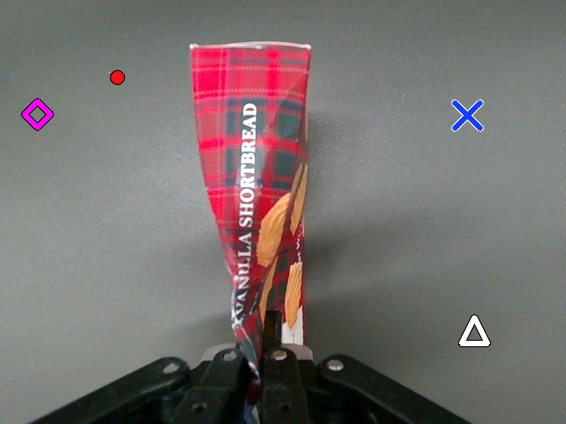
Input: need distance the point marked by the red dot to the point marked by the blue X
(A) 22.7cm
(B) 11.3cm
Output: (A) 22.7cm
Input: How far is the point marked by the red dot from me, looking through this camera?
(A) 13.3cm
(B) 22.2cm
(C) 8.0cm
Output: (B) 22.2cm
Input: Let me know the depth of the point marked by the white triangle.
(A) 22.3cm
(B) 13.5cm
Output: (A) 22.3cm
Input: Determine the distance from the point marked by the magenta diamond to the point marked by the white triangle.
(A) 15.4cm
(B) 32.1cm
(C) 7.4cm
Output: (B) 32.1cm
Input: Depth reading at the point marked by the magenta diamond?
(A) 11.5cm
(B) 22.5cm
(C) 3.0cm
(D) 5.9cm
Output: (B) 22.5cm
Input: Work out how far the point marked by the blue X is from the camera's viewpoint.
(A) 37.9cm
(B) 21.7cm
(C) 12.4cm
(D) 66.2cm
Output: (B) 21.7cm
